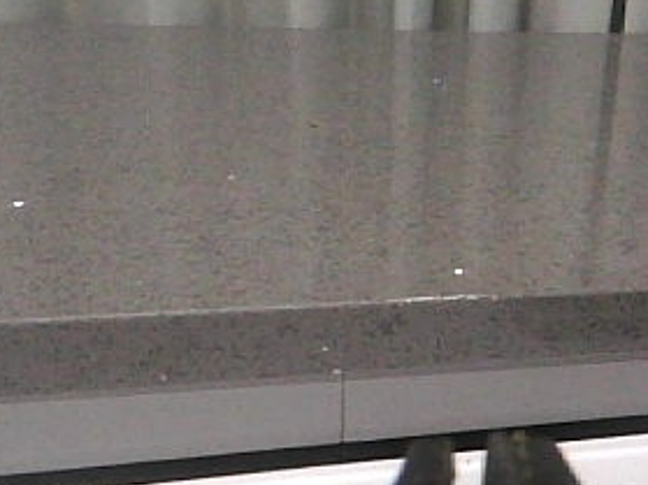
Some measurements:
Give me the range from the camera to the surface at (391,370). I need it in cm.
~59 centimeters.

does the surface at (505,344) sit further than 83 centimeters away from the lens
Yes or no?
No.

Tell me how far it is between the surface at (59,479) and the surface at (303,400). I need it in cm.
~13 centimeters.

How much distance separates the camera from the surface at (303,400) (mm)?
~597 millimeters.

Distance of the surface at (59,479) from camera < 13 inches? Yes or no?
No.

